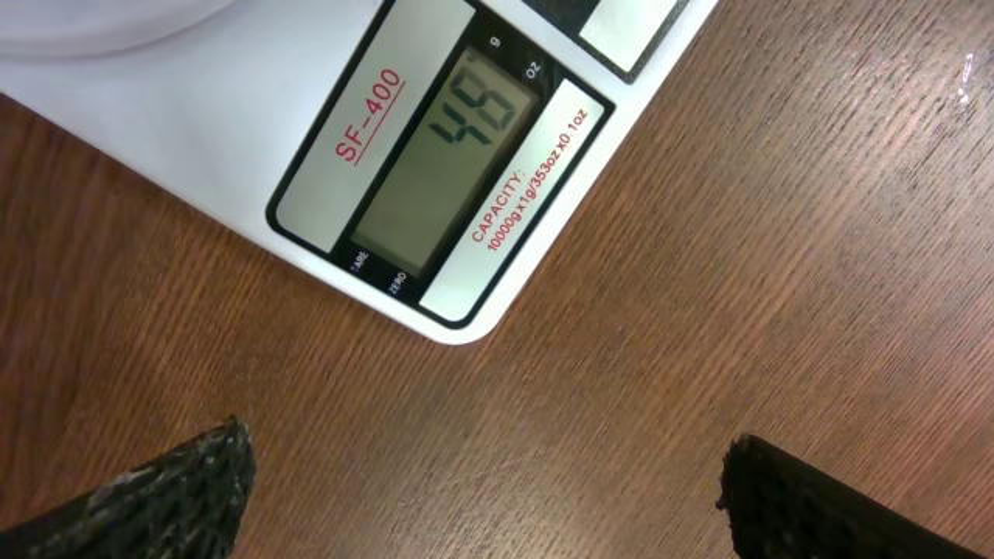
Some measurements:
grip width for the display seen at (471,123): 0.8 in
